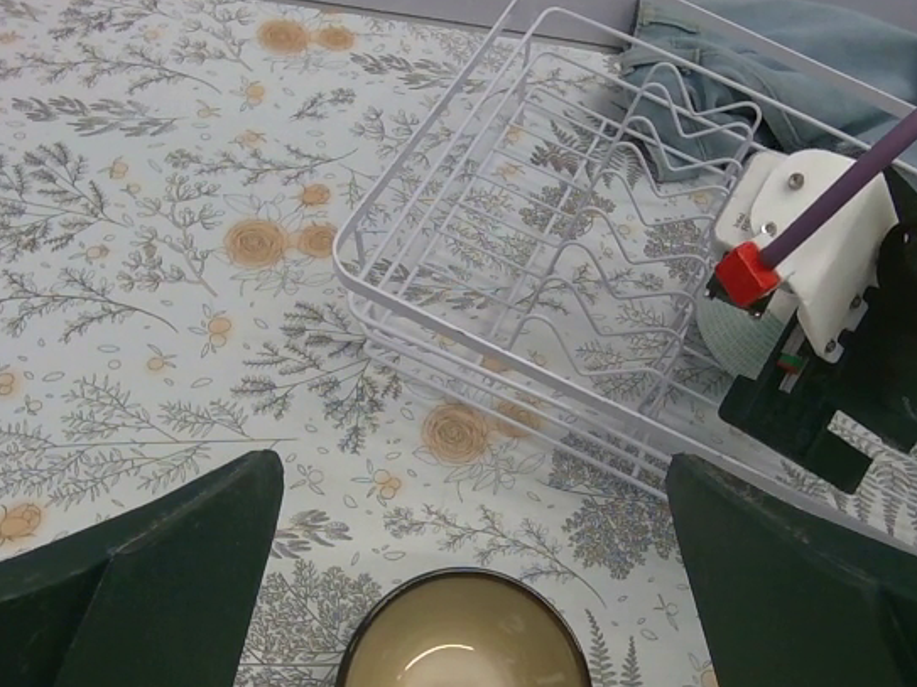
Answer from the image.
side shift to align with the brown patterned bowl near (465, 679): left by 0.006 m
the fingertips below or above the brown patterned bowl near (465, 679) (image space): above
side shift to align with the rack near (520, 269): right by 0.028 m
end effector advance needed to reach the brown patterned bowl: 0.020 m
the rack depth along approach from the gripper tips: 0.275 m
